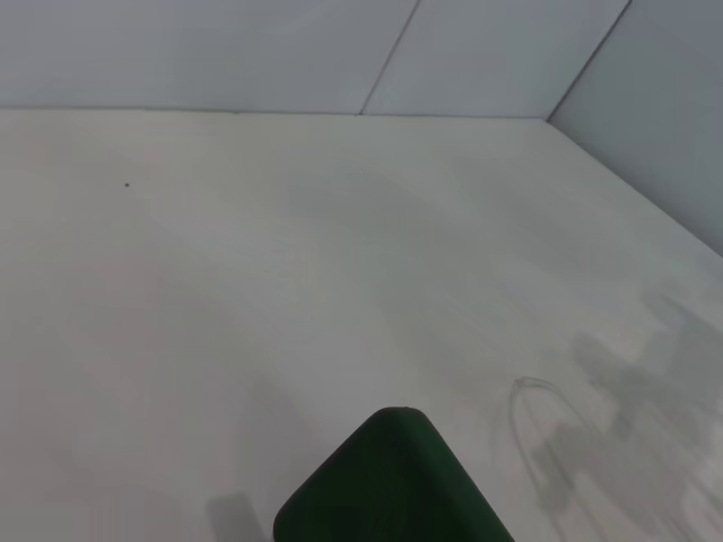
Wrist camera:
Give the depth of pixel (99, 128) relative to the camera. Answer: About 39.6 centimeters
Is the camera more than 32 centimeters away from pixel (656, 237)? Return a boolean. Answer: True
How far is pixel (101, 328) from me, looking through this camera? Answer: About 28.5 centimeters
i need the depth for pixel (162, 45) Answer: About 40.4 centimeters
